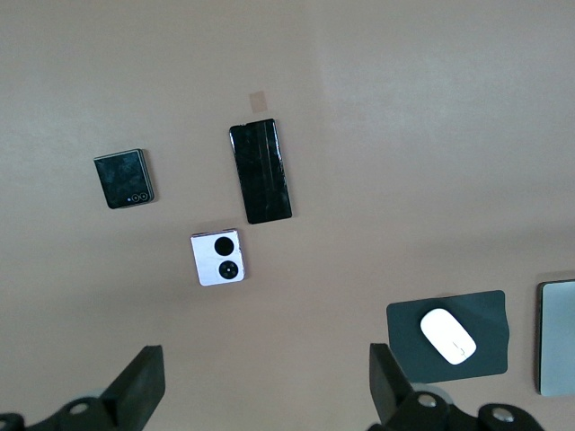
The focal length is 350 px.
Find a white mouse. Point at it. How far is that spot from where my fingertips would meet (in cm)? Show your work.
Where the fingertips would meet: at (268, 351), depth ≈ 16.4 cm
White mouse: at (448, 335), depth ≈ 58.5 cm
Forward = object depth - fingertip depth = 58.5 - 16.4 = 42.1 cm
Right of the fingertips ≈ 27.8 cm
Down from the fingertips ≈ 13.4 cm
Total distance = √(forward² + right² + down²) = √(42.1² + 27.8² + 13.4²) = 52.2 cm
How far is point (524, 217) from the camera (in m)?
0.570
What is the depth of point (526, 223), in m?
0.572
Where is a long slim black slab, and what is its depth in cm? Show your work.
Location: (261, 172)
Edge pixels: (251, 122), (270, 221)
Size in the image = √((270 - 251)² + (221 - 122)²) = 101 px
Real size ≈ 15.6 cm
Distance from the camera = focal length × real size / size in the image = 350 × 15.6 / 101 = 54.1 cm
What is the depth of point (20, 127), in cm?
53.6
